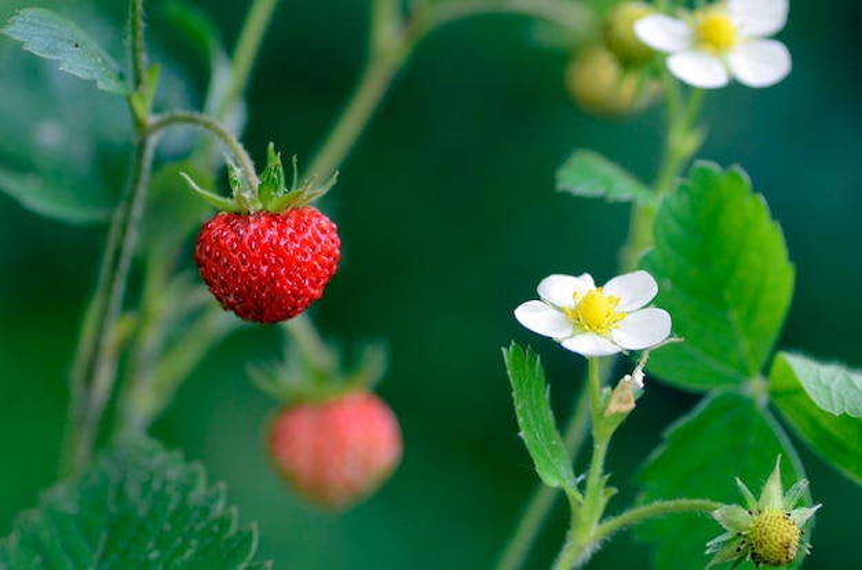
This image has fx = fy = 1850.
range to the green leaf located at (719, 280) = 0.176 m
distance from the white strawberry flower located at (596, 313) to the green stem located at (105, 320) = 0.052 m
grip width for the strawberry fruit located at (266, 244) = 0.013 m
the white strawberry flower located at (596, 313) span = 0.013 m
direct distance the strawberry fruit located at (266, 244)–the green calyx located at (263, 189) = 0.005 m
